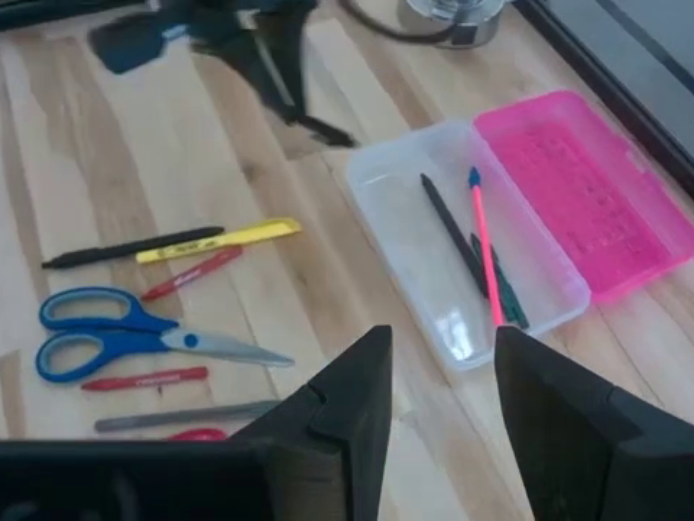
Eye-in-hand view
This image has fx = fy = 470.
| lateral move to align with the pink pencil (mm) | right 62 |
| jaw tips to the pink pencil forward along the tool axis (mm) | 361 |
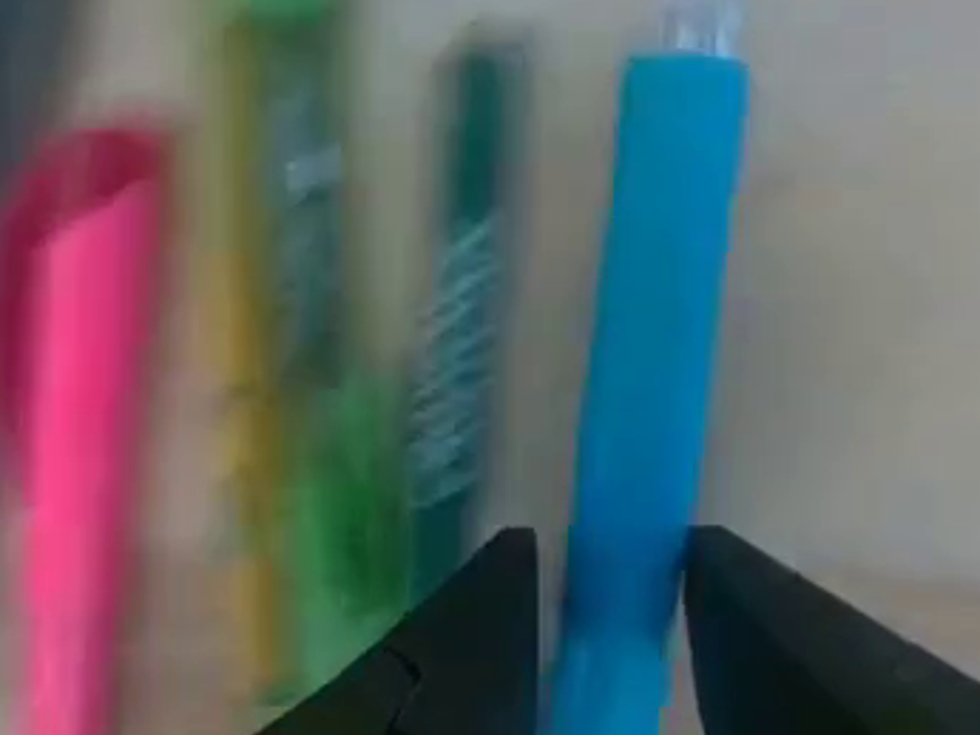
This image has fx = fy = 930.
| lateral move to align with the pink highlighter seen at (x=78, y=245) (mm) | left 60 |
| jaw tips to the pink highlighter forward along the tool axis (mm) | 6 |
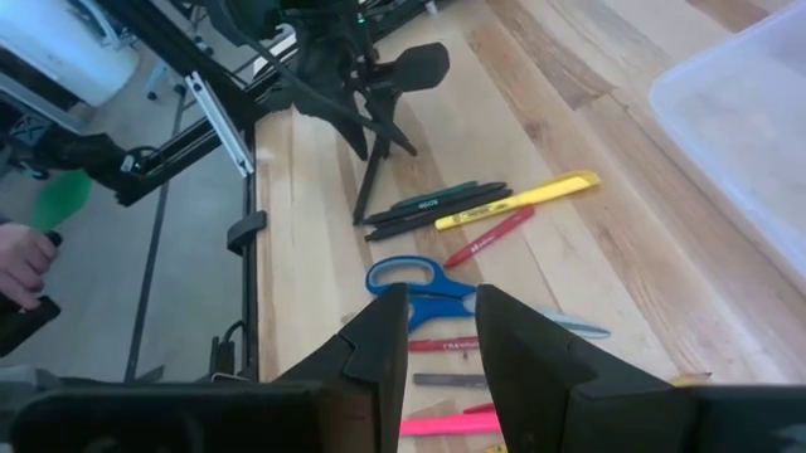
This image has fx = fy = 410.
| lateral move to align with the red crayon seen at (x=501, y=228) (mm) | right 70 |
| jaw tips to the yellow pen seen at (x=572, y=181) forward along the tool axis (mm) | 220 |
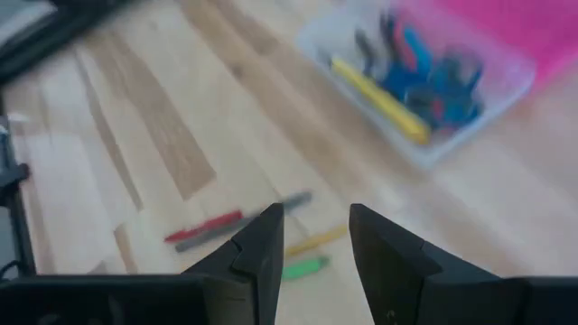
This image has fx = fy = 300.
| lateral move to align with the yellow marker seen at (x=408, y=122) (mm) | right 105 |
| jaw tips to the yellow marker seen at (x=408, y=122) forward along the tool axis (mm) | 187 |
